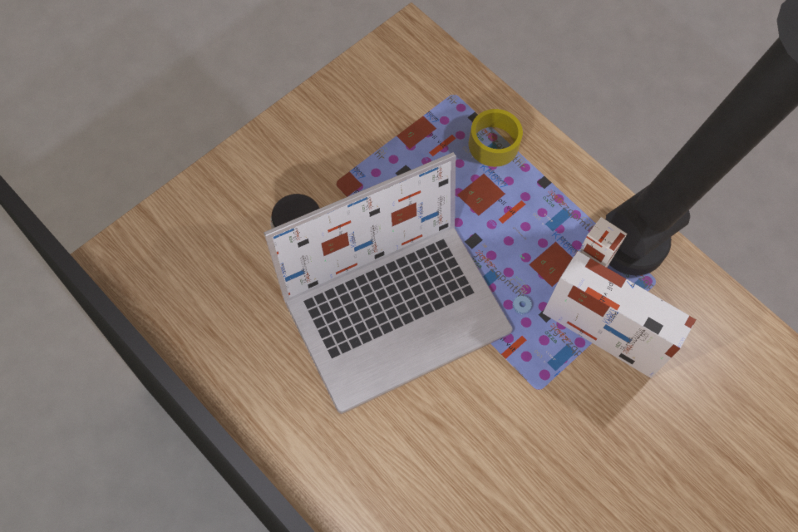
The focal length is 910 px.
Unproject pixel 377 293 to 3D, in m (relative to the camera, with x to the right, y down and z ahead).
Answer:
(-0.035, 0.046, 1.509)

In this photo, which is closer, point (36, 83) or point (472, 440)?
point (472, 440)

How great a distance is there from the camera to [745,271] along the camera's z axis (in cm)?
238.8

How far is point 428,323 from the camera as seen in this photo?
58.74 inches

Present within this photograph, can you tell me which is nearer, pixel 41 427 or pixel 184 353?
pixel 184 353

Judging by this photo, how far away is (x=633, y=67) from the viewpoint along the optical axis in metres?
2.641

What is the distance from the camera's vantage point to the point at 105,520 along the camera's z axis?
81.80 inches

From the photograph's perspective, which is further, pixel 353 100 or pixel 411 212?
pixel 353 100

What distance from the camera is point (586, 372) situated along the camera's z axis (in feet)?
4.857

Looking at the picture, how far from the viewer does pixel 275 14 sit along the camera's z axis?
2.675 metres

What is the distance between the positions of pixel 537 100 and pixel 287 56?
73.0 cm

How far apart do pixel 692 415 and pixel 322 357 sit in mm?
603

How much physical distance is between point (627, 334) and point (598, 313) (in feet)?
0.179

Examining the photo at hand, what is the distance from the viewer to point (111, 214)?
2.393 meters

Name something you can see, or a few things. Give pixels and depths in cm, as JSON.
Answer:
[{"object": "laptop", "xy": [385, 285], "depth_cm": 151.6}, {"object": "box", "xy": [618, 315], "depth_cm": 137.0}]

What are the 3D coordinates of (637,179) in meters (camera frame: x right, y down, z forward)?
(0.655, -0.239, 2.491)

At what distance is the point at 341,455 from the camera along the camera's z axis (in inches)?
55.61

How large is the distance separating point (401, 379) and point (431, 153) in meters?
0.431
